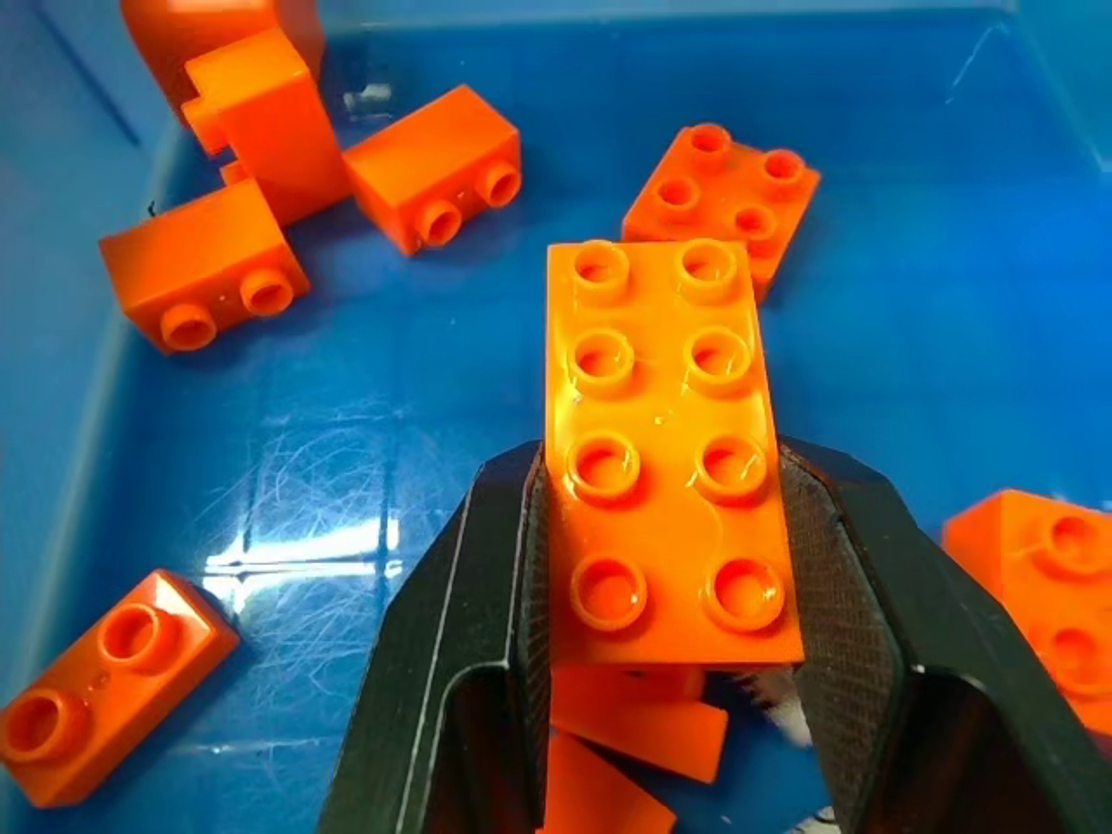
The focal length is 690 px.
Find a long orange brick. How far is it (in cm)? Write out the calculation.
Position in the image: (669, 459)
Endpoints: (544, 460), (777, 447)
Span in the image = √((777 - 544)² + (460 - 447)²) = 233 px
Real span ≈ 3.2 cm
Distance from the camera = focal length × real span / span in the image = 690 × 3.2 / 233 = 9.5 cm
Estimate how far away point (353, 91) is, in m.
0.17
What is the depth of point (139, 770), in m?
0.11
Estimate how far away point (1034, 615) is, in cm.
9.7
